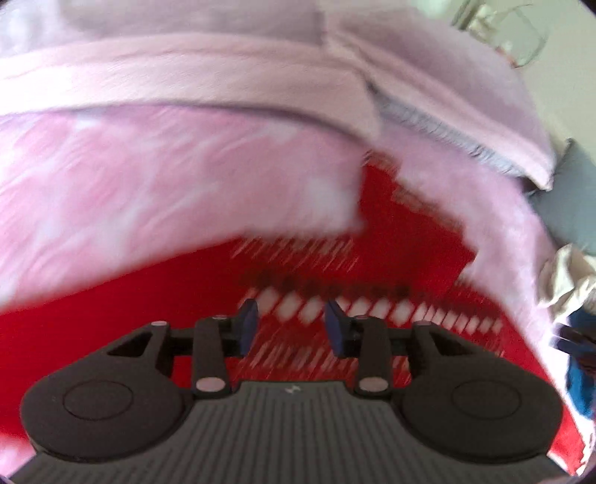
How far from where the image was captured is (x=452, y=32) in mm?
420

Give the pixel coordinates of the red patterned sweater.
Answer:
[373,261]

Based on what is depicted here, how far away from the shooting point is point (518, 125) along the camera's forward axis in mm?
421

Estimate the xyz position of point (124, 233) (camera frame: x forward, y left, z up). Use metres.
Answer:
(0.201, 0.142, 0.006)

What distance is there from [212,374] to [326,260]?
0.605 ft

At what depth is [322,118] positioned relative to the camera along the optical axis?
33.2 centimetres

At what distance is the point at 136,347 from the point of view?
78 mm

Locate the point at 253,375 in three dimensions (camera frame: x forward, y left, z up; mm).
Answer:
(175, 29, -92)

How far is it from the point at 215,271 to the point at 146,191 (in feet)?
0.344

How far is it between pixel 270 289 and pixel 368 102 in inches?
11.08

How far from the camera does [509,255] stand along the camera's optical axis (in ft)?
1.228

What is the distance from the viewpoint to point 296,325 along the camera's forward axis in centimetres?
20.4

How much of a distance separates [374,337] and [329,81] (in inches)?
12.38

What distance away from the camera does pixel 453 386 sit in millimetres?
54

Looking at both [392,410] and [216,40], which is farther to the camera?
[216,40]

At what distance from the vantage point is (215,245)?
215 mm

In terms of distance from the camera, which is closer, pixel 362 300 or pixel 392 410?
pixel 392 410

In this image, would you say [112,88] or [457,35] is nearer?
[112,88]
